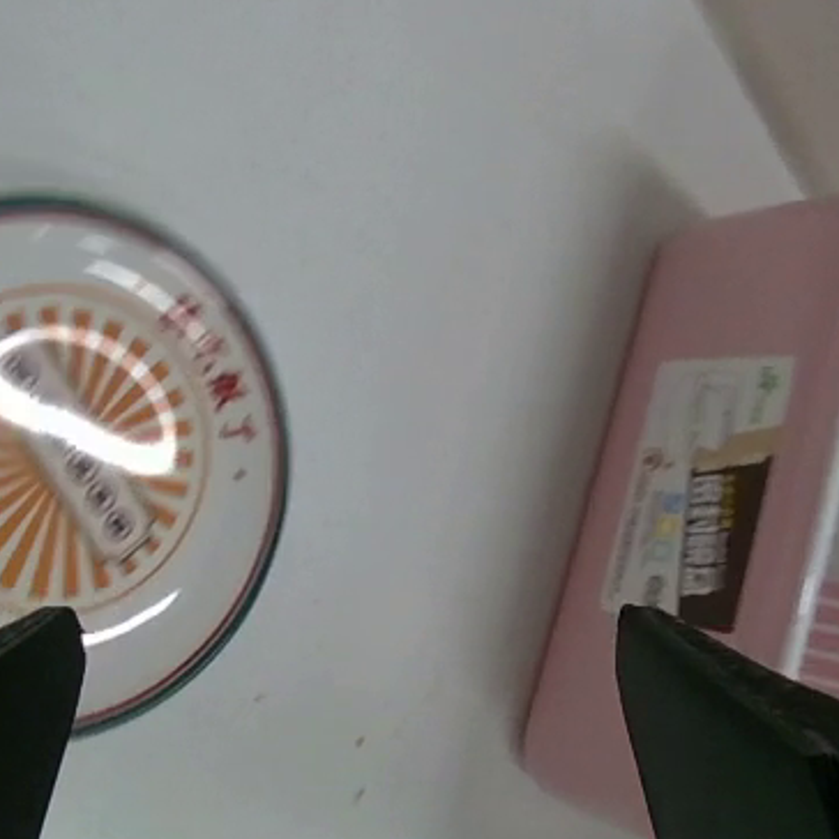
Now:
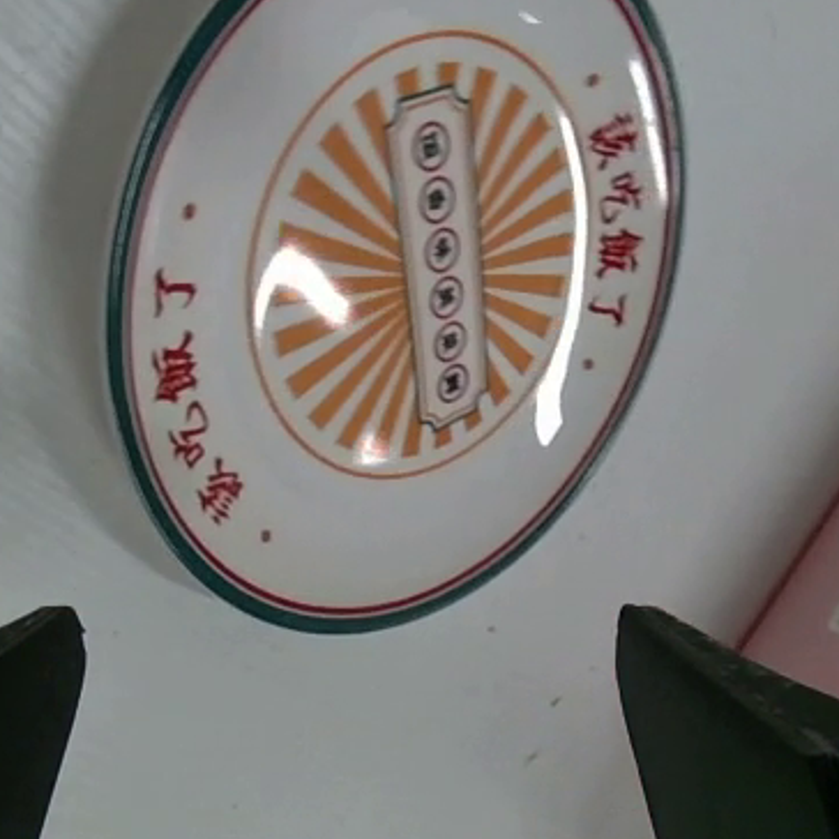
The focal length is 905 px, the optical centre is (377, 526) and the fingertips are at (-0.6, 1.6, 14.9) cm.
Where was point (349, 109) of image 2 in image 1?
out of view
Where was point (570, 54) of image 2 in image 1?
[114, 272]
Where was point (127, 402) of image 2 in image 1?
out of view
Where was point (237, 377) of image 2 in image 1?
out of view
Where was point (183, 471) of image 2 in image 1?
out of view
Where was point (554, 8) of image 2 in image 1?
[83, 250]
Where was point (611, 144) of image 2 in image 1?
[180, 319]
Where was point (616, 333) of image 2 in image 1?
[252, 444]
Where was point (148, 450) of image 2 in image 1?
out of view
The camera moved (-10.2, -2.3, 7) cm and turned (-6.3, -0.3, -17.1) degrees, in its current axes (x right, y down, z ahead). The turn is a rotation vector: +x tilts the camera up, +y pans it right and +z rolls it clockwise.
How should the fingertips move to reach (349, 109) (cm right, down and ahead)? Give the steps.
Match in image 1: out of view, so can't triangulate
Depth ~ 19.4 cm
Right of the camera = (x - centre x) * depth / focal length = (349 - 377) * 19.4 / 905 = -0.6 cm
Down from the camera = (y - centre y) * depth / focal length = (109 - 526) * 19.4 / 905 = -8.9 cm
Offset = (right, down, depth) - fingertips = (-0.6, -8.9, 19.4) - (-0.6, 1.6, 14.9) = (0.0, -10.5, 4.5) cm
If I closed now, would that point be between the fingertips? no
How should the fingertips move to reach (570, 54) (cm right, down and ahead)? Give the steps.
Match in image 1: (114, 272)
Lens distortion: small
With the camera's turn undone = (114, 272) rotated by (6.3, 0.3, 17.1) degrees = (213, 93)
Shift in x = 213 - 570 = -357 px
Pixels from centre = 213 - 377 = -164 px
Depth = (focal length * move right - pixels from centre * move ahead) / shift = (905 * (-10.2) - (-164) * 7) / (-357) = (-9231 - (-1148)) / (-357) = -8083 / (-357) = 22.6 cm
Right of the camera = (x - centre x) * depth / focal length = (570 - 377) * 22.6 / 905 = 4.8 cm
Down from the camera = (y - centre y) * depth / focal length = (54 - 526) * 22.6 / 905 = -11.8 cm
Offset = (right, down, depth) - fingertips = (4.8, -11.8, 22.6) - (-0.6, 1.6, 14.9) = (5.4, -13.4, 7.7) cm
If I closed now, would that point be between the fingertips? no
